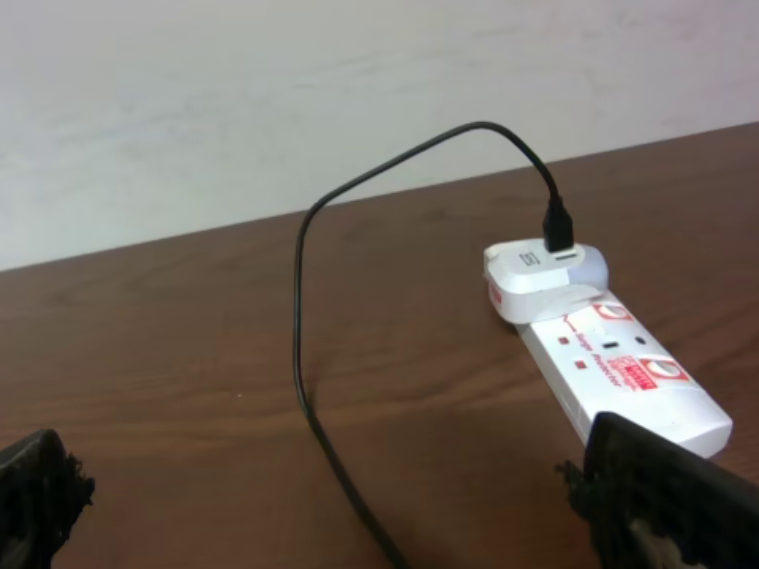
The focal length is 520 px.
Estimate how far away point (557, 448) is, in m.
0.271
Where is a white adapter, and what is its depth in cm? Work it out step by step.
Pixel: (544, 283)
Edge pixels: (489, 287), (606, 267)
Size in pixels = √((606 - 489)² + (287 - 267)²) = 119 px
True size ≈ 7.1 cm
Depth = focal length · true size / size in pixels = 520 · 7.1 / 119 = 31.0 cm
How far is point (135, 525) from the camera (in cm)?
29.1
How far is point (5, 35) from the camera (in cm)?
52.4
